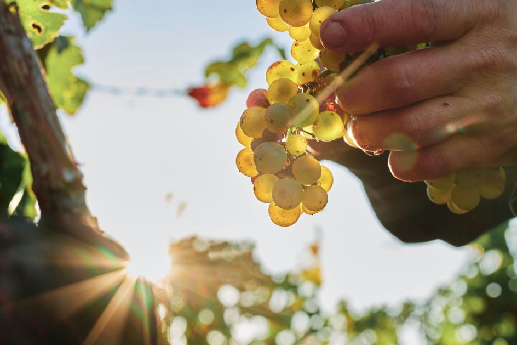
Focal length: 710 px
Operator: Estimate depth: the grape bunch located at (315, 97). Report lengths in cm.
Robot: The depth is 35.2 centimeters.
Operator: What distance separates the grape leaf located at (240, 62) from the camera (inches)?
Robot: Roughly 30.7 inches.
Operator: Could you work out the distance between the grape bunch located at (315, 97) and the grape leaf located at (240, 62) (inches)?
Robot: That's roughly 17.3 inches.
